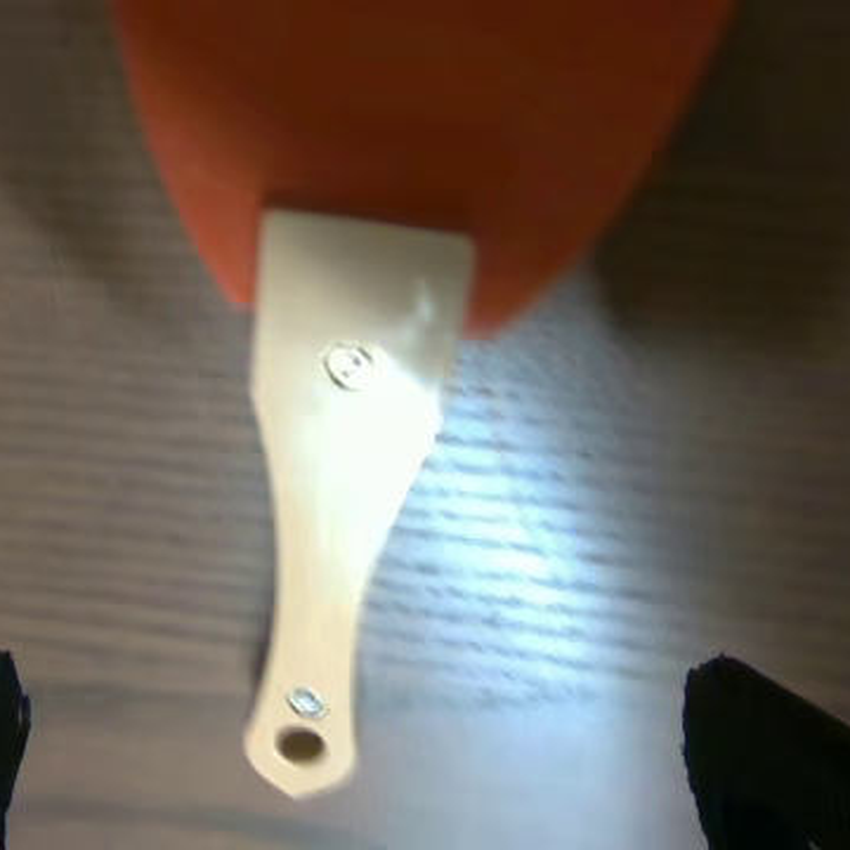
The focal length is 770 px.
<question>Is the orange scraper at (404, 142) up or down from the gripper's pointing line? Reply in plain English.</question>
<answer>To aim directly at the orange scraper at (404, 142), the end effector must shift, in its own frame, up.</answer>
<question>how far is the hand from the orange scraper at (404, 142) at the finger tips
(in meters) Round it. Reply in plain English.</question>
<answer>The gap from the gripper tips to the orange scraper at (404, 142) is around 0.08 meters.</answer>
